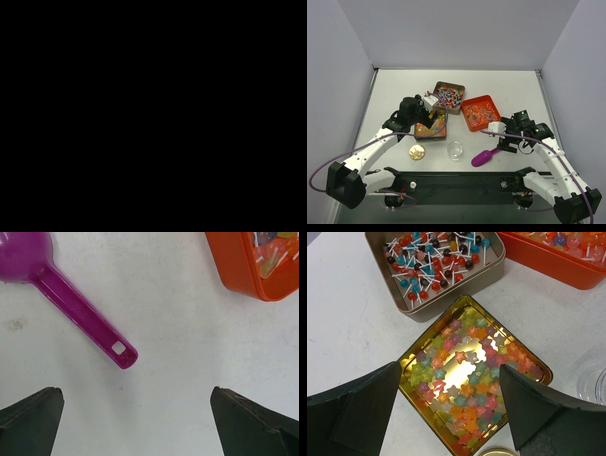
the purple scoop at (82, 316) horizontal side vs hand: left
